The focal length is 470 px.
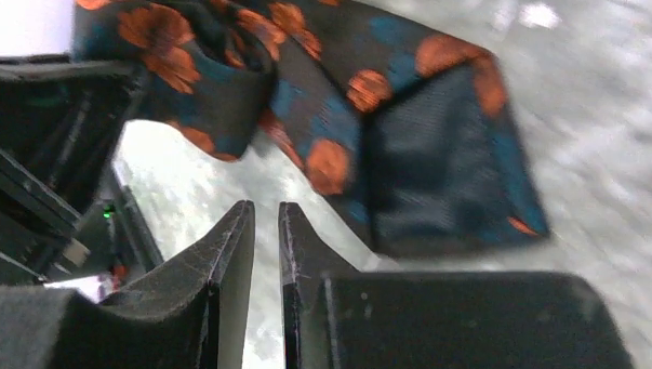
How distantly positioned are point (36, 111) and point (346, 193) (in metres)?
0.118

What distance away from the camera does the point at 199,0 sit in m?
0.199

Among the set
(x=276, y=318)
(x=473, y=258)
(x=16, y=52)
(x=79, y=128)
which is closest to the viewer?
(x=473, y=258)

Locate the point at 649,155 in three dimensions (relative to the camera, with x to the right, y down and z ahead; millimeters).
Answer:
(74, -7, 114)

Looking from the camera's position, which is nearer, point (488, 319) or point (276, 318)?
point (488, 319)

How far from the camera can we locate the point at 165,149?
336 mm

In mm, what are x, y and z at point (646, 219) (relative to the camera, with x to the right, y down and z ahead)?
(74, 8, 116)

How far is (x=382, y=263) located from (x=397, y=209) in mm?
27

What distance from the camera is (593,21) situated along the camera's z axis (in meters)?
0.120

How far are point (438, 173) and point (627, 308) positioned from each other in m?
0.059

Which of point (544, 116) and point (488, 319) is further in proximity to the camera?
point (544, 116)

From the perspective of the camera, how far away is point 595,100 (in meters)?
0.121

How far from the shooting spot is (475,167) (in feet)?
0.466

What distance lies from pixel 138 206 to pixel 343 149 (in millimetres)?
278

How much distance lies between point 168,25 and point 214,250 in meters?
0.136

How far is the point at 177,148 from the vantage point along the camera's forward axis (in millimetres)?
319

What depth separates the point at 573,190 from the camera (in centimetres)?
12.7

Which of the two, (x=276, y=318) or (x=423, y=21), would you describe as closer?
(x=423, y=21)

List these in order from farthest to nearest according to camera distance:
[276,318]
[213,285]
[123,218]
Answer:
[123,218] > [276,318] > [213,285]

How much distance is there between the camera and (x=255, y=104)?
208 millimetres

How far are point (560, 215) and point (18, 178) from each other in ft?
0.541

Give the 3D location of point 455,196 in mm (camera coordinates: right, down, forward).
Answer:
(39, 3, 147)

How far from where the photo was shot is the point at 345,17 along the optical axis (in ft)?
0.567
